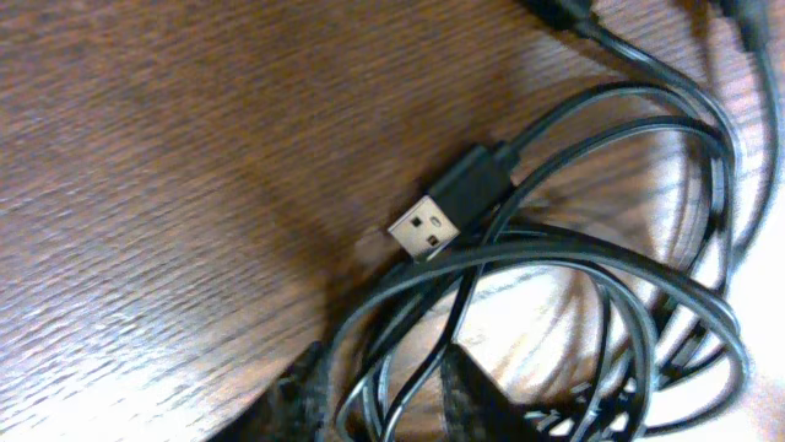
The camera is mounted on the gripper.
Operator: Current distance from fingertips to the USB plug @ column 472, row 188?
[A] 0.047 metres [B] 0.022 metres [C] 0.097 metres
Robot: [A]
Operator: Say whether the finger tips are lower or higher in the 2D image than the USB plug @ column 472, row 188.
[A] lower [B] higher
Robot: [A]
